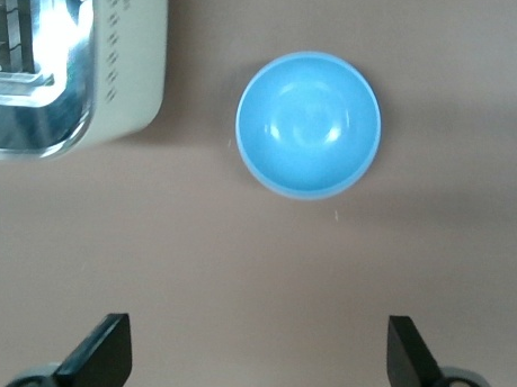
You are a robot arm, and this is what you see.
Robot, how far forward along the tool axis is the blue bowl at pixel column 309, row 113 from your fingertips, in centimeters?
28.2
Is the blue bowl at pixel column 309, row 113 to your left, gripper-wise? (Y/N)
N
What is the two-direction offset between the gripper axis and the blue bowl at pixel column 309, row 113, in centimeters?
right by 3.3; up by 10.2
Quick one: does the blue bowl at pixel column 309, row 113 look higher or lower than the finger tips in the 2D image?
higher
